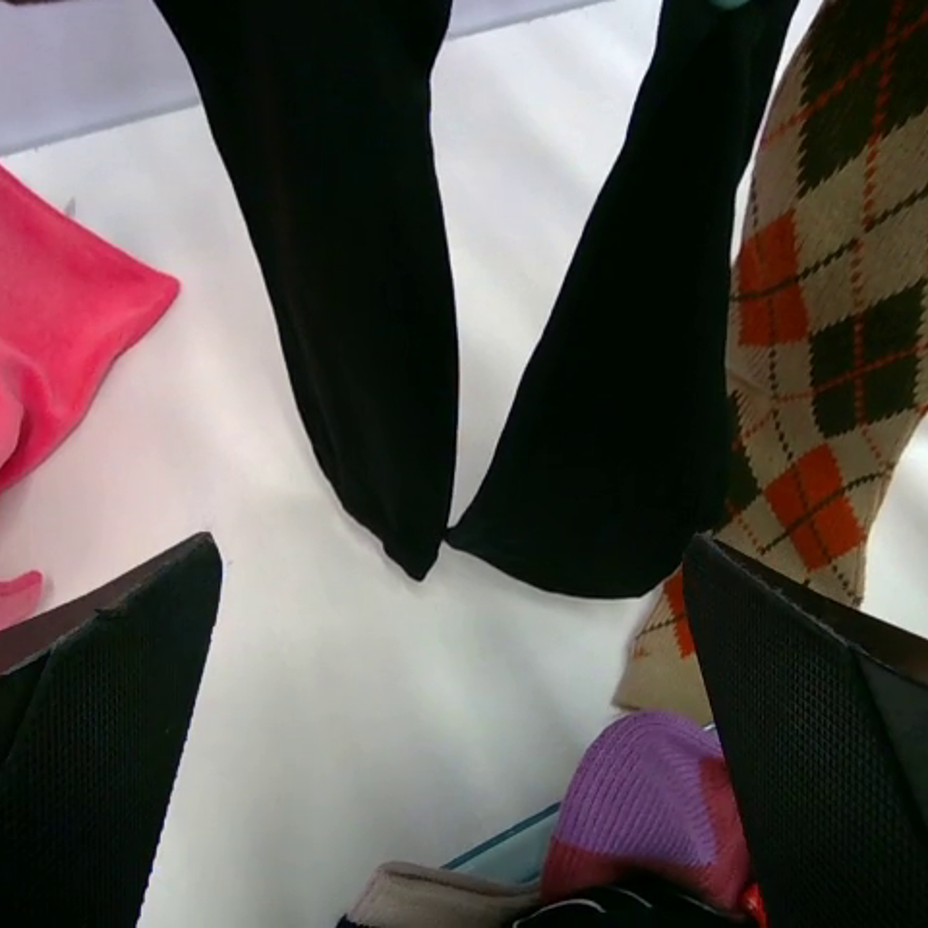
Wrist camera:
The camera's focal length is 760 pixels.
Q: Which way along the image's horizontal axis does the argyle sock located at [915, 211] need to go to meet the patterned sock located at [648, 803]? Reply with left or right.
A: left
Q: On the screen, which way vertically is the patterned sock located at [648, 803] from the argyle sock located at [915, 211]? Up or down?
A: down
